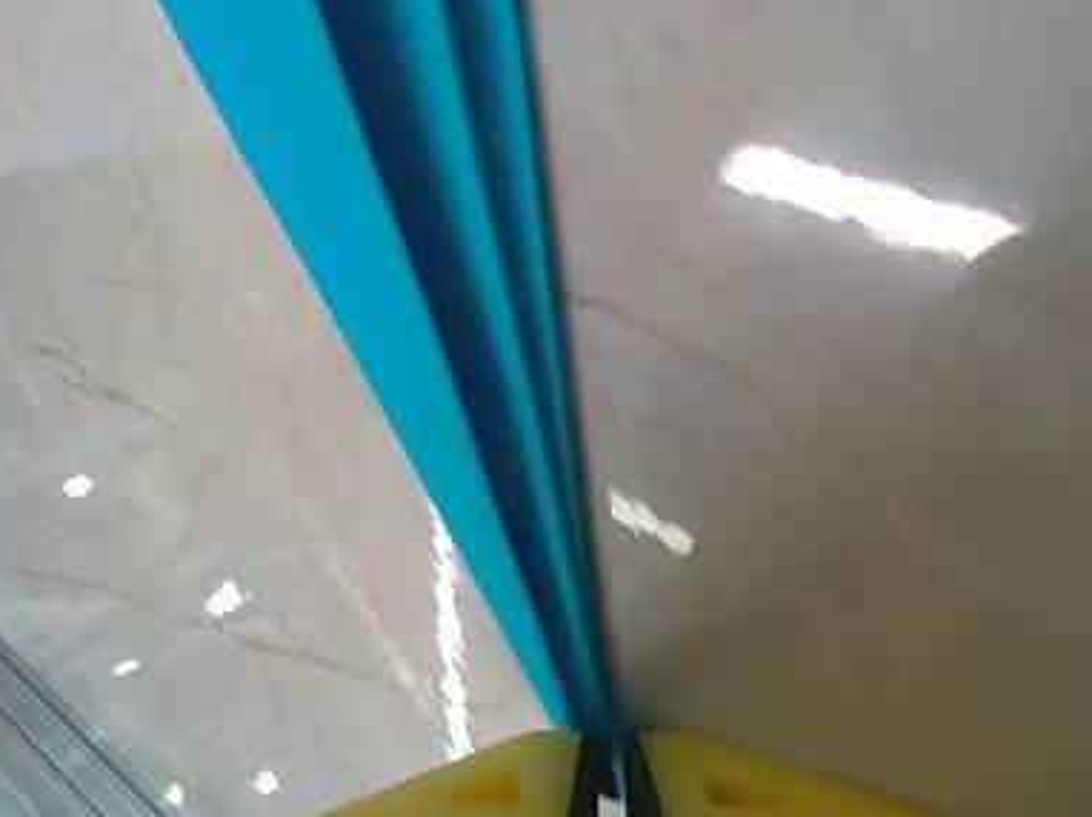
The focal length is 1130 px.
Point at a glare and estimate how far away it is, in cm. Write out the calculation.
Pixel: (893, 215)
Edges: (725, 164), (993, 245)
Size in pixels = sqrt((993 - 725)^2 + (245 - 164)^2) = 280 px
Physical size ≈ 1.5 cm
Distance from the camera = focal length * physical size / size in pixels = 1130 * 1.5 / 280 = 6.1 cm
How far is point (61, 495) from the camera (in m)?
0.165
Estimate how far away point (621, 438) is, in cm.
7.9
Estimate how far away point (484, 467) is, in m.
0.087
